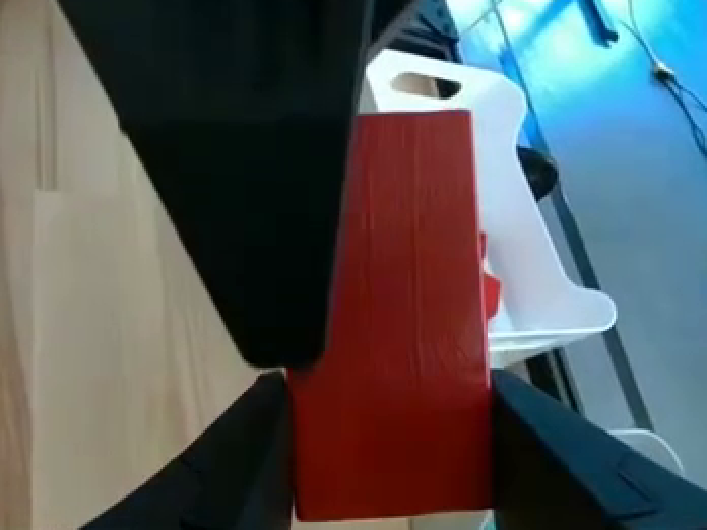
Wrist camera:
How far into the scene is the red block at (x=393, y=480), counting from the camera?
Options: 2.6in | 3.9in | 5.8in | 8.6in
3.9in
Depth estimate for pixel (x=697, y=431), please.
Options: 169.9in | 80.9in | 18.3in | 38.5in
80.9in
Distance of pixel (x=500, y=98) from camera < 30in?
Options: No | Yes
Yes
